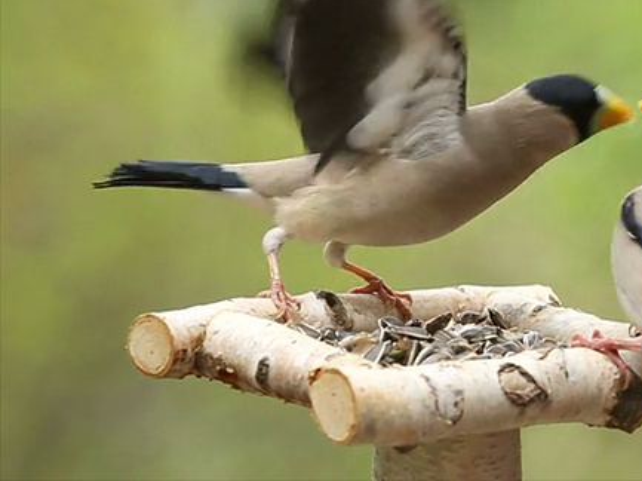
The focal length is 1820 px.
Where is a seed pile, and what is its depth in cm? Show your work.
Position in the image: (435, 339)
Opposite edges: (298, 330), (556, 342)
Size in pixels = √((556 - 298)² + (342 - 330)²) = 258 px
Real size ≈ 10.4 cm
Distance = focal length · real size / size in pixels = 1820 · 10.4 / 258 = 73.4 cm
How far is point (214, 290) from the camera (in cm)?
95.0
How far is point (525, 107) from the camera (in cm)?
74.4
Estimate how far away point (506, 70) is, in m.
0.928
